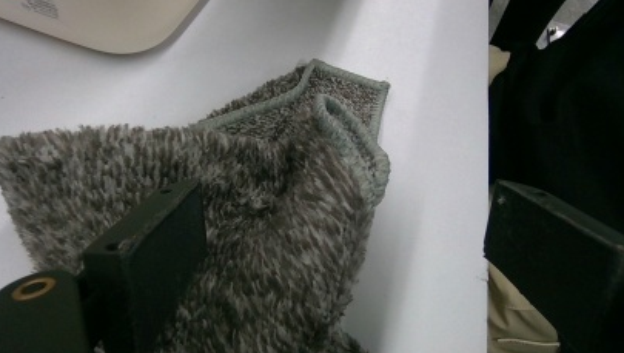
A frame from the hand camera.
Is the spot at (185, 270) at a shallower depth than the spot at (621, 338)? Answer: No.
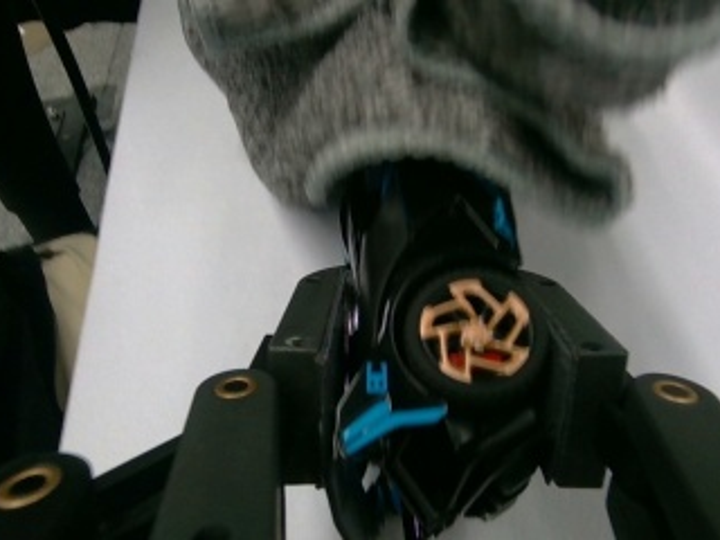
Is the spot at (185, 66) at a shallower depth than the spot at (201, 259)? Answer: No.
